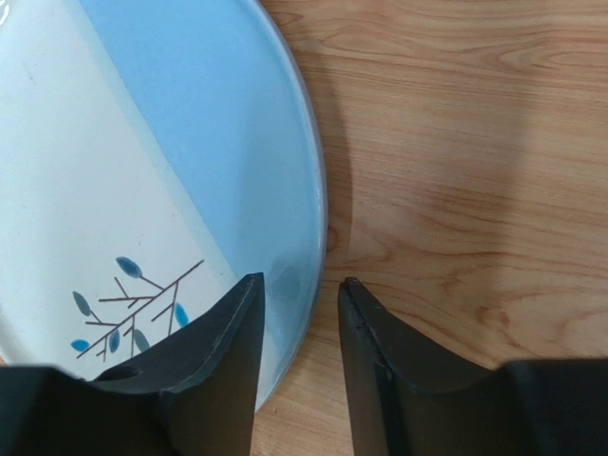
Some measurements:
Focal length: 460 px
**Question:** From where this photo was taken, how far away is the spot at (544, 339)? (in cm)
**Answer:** That's 12.6 centimetres.

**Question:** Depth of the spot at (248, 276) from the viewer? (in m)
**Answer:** The depth is 0.146 metres.

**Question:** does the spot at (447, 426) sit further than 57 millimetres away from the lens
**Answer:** Nope.

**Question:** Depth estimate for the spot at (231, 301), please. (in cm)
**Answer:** Around 12.1 centimetres.

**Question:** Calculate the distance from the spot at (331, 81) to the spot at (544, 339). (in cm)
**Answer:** It's about 9.9 centimetres.

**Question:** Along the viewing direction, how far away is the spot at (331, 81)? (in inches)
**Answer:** Maybe 5.8 inches.

